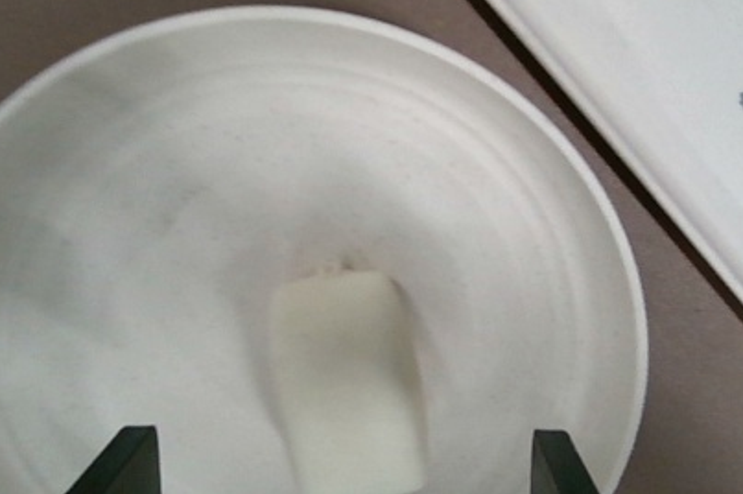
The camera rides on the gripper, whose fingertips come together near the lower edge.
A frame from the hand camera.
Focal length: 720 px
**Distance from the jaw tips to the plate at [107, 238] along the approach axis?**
Approximately 4.0 centimeters.

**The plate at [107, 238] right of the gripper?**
No.

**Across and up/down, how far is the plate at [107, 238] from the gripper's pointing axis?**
Left 6.9 centimeters, up 5.1 centimeters.

